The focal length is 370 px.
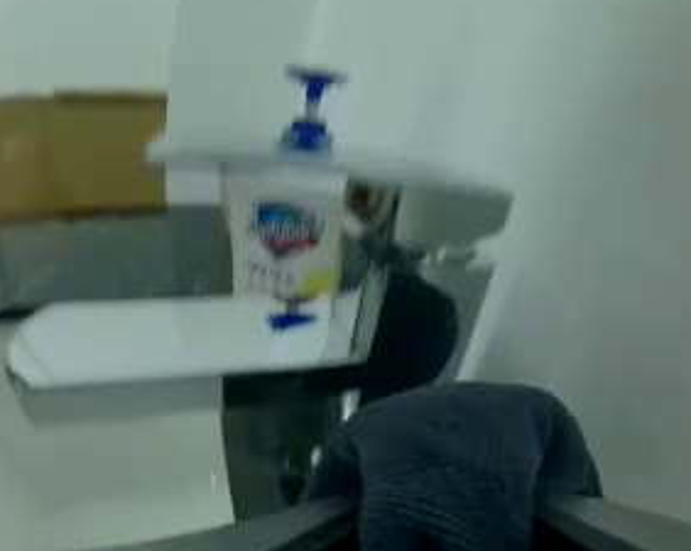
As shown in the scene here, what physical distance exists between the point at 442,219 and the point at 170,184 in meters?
0.59

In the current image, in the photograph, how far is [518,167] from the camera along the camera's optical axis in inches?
6.43

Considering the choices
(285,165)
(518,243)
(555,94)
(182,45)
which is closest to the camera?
(555,94)

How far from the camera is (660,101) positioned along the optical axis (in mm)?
93

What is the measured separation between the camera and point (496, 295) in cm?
18.0

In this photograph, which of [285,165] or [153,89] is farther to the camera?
[153,89]

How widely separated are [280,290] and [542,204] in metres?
0.16

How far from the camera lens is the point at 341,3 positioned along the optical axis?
16.46 inches

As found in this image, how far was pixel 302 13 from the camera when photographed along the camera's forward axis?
52.8 centimetres

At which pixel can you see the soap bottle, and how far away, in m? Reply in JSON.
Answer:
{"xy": [287, 231], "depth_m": 0.219}

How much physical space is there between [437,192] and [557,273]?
0.272ft

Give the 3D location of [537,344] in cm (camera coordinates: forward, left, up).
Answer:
(15.4, -8.9, -3.2)

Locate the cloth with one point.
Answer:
[447,522]

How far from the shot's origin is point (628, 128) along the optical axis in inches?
4.18

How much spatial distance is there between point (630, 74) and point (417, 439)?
0.15m

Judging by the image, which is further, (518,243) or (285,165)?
(285,165)

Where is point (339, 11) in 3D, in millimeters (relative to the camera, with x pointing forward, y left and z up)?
(429, 23, 333)

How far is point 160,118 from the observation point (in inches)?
31.21

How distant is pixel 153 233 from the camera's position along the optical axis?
47.3 centimetres

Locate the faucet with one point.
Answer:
(177, 344)
